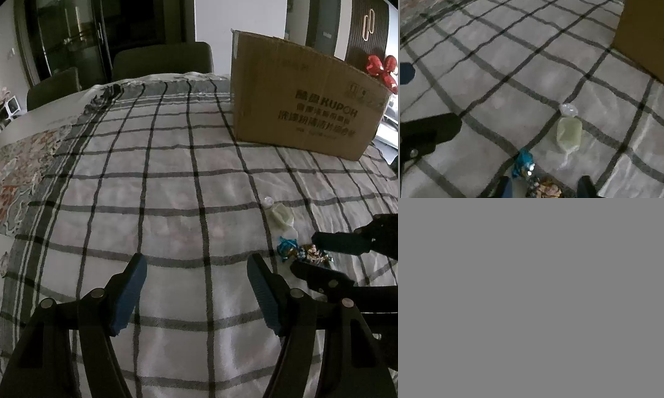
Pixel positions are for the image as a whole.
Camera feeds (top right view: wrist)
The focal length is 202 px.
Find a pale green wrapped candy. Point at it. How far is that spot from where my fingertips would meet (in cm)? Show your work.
Where the fingertips would meet: at (546, 182), depth ~ 12.9 cm
Pale green wrapped candy: at (567, 133), depth ~ 14.4 cm
Forward = object depth - fingertip depth = 14.4 - 12.9 = 1.5 cm
Right of the fingertips ~ 1.6 cm
Down from the fingertips ~ -3.2 cm
Straight-line distance = sqrt(forward**2 + right**2 + down**2) = sqrt(1.5**2 + 1.6**2 + (-3.2)**2) = 3.9 cm
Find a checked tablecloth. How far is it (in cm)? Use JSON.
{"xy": [489, 58], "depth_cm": 19.5}
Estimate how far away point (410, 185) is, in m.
0.125
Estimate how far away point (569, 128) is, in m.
0.146
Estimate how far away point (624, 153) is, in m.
0.146
